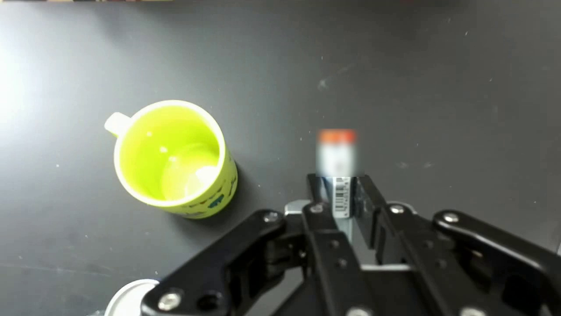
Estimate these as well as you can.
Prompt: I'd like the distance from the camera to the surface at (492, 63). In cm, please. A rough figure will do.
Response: 39 centimetres.

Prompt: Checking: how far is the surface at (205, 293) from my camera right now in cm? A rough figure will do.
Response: Roughly 8 centimetres from the viewpoint.

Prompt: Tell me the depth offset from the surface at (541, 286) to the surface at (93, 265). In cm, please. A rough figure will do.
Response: Close to 22 centimetres.

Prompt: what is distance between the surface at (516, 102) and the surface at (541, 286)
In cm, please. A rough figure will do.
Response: Close to 36 centimetres.

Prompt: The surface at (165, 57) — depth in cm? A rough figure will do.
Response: It's about 38 centimetres away.

